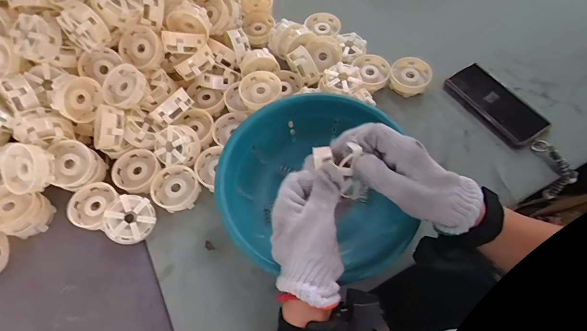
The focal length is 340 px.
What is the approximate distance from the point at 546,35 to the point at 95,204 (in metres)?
0.934

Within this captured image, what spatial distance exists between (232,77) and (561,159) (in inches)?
21.23

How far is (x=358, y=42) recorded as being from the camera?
640 mm

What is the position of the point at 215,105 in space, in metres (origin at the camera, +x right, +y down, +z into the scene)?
(-0.138, -0.106, 0.597)

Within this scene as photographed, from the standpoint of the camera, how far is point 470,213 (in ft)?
1.093

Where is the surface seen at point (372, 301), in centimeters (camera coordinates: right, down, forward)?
(8.0, 13.8, 34.2)

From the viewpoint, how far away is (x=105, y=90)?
54.8 centimetres

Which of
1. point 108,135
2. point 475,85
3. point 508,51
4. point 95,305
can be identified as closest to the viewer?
point 95,305

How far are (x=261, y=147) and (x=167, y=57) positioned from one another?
24.7 centimetres

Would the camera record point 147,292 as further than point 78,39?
No

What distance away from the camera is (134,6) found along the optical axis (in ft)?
1.736

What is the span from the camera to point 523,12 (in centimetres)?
71.1

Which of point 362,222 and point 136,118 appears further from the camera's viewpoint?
point 136,118

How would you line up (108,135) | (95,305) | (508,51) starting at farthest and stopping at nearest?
1. (508,51)
2. (108,135)
3. (95,305)

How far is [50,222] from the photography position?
0.510 metres

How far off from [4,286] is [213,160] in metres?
0.334

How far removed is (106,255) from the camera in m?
0.480

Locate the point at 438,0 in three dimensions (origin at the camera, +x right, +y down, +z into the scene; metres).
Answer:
(0.334, -0.379, 0.773)

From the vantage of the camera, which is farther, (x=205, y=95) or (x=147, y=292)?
(x=205, y=95)

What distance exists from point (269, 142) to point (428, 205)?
0.905 feet

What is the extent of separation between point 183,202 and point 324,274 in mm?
286

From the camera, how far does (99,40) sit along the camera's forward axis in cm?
52.0

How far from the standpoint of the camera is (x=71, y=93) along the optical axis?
0.507 metres
